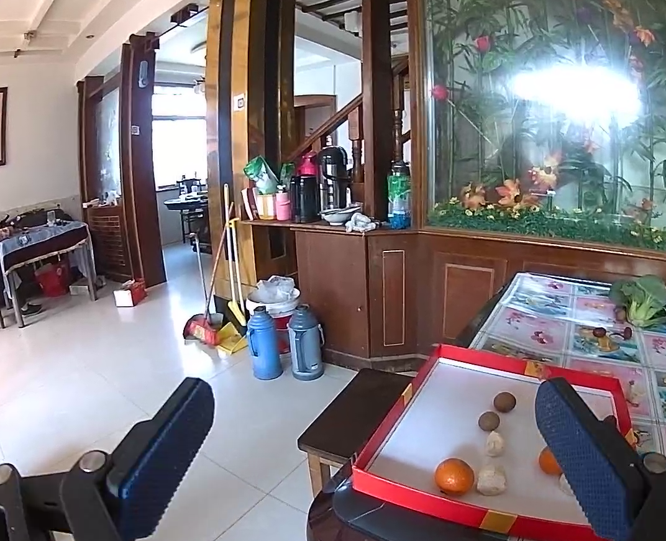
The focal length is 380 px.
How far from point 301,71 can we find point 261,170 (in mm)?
4330

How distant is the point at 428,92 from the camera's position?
1585mm

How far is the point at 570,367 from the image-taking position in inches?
18.74

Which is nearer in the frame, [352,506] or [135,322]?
[352,506]

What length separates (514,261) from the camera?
4.843 feet

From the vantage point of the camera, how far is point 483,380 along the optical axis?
0.45 metres

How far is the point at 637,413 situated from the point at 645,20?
5.413 feet

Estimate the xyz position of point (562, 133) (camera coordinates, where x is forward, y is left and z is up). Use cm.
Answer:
(130.9, -94.1, 58.1)

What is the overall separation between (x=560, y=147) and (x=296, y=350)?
1.50 m

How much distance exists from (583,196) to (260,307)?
1571 mm

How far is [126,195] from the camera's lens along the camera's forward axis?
328.0 cm

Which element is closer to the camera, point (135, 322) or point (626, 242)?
point (626, 242)

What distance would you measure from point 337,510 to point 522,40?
5.771ft

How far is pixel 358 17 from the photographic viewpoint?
3.66 m

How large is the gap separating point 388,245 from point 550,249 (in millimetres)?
716

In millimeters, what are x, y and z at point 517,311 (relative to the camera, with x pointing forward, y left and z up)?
(666, -351, -79)

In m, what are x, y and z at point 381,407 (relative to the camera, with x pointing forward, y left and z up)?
(0.857, -0.111, -0.324)

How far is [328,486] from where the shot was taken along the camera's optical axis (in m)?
0.34

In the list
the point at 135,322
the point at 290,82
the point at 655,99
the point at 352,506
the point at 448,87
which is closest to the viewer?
the point at 352,506

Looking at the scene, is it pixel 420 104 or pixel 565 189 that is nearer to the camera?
pixel 565 189

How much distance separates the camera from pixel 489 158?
1.51 meters

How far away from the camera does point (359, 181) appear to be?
6.202ft

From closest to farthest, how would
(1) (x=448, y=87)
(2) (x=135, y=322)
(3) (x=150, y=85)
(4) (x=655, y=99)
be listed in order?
(4) (x=655, y=99)
(1) (x=448, y=87)
(2) (x=135, y=322)
(3) (x=150, y=85)
